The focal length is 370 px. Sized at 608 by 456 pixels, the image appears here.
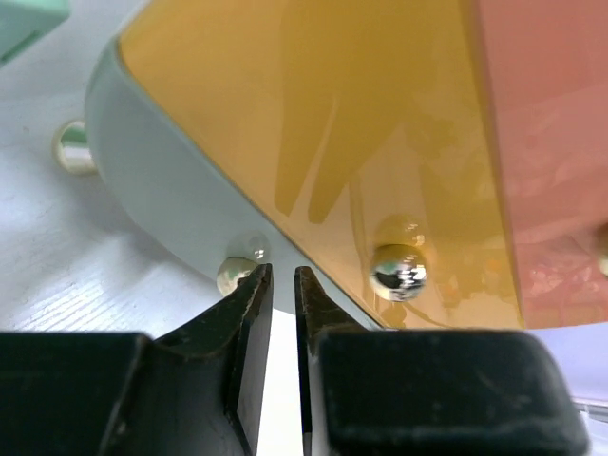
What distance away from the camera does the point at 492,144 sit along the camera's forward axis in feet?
0.320

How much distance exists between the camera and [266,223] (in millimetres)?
141

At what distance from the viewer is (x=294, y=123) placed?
0.103m

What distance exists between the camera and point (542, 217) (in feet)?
0.378

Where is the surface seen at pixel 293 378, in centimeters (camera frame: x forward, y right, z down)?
(31.7, -0.3, 12.5)

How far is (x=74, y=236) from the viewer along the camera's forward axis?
17.6cm

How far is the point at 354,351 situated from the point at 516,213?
10.4 centimetres

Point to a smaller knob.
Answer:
(235, 275)

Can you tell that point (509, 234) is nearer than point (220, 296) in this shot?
Yes

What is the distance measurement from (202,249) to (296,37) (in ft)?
0.354

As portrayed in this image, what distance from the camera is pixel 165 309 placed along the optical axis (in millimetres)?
215

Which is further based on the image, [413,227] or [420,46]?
[413,227]

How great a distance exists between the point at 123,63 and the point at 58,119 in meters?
0.098

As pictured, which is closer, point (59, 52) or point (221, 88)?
point (221, 88)

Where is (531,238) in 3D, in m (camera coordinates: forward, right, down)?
(0.123, 0.078, 0.002)

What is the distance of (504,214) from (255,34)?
0.295 feet

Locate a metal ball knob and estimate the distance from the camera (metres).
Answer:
(399, 269), 0.134 metres

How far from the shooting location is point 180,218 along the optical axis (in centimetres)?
15.2

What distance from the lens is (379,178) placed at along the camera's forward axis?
11.2 centimetres
